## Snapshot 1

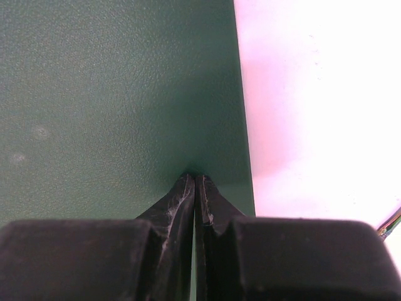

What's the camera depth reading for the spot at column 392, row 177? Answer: 0.178m.
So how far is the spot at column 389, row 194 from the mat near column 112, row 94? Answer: 0.208m.
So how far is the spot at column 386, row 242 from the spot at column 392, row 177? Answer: 0.066m.
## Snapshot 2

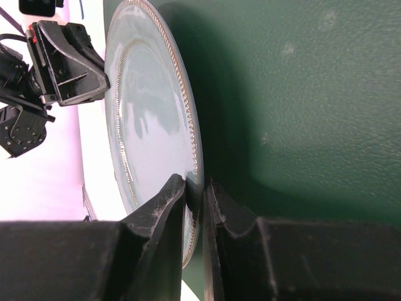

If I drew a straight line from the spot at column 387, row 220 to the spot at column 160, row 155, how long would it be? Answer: 0.163m.
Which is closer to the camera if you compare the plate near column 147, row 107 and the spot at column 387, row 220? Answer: The spot at column 387, row 220.
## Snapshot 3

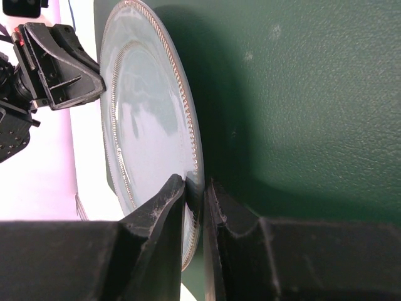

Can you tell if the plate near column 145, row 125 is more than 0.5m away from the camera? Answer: No.
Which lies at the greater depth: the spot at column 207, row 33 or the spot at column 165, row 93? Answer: The spot at column 165, row 93.
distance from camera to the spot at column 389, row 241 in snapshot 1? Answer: 0.207m.
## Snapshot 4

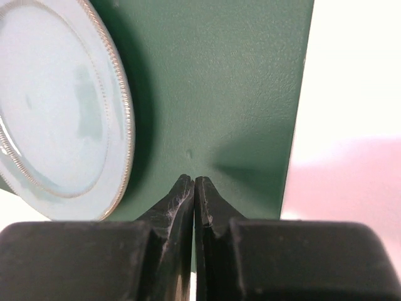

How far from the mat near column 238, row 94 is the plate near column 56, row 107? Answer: 0.159m.
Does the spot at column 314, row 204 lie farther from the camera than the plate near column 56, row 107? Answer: No.
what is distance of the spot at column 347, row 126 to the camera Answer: 0.127m.
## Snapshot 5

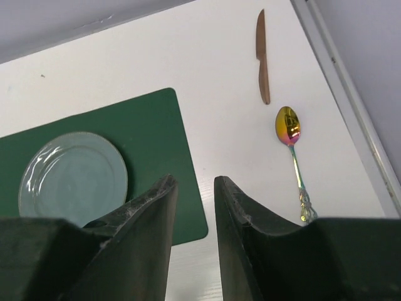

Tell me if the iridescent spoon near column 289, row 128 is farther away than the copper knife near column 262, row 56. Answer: No.
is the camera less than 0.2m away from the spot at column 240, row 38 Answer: No.
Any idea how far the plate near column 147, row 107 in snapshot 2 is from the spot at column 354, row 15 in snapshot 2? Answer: 0.171m.
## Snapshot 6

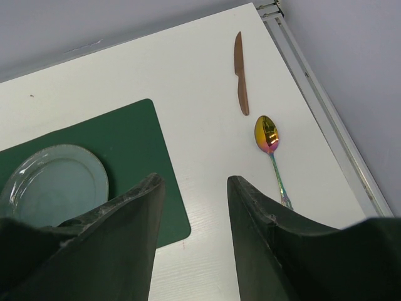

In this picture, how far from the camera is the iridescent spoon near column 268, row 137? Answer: 0.439m.
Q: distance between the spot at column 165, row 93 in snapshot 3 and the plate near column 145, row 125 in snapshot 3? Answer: 0.054m.
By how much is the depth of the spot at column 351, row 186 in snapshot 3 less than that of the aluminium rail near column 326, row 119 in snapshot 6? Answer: 0.386m.
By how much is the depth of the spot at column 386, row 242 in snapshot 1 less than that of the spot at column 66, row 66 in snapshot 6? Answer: 0.391m.
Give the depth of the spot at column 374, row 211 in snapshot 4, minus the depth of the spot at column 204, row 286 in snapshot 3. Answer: -0.056m.
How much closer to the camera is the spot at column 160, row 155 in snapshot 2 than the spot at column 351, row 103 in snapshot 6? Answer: 0.250m.
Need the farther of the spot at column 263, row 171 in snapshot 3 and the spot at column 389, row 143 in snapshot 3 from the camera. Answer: The spot at column 263, row 171 in snapshot 3.
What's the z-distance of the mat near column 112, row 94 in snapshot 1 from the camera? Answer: 0.127m.
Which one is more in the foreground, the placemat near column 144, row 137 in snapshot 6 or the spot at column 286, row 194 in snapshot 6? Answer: The spot at column 286, row 194 in snapshot 6.
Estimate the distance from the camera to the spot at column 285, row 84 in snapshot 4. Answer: 0.134m.
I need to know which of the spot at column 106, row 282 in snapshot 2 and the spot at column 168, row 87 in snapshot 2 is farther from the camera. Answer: The spot at column 168, row 87 in snapshot 2.
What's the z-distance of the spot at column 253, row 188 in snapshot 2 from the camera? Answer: 0.136m.
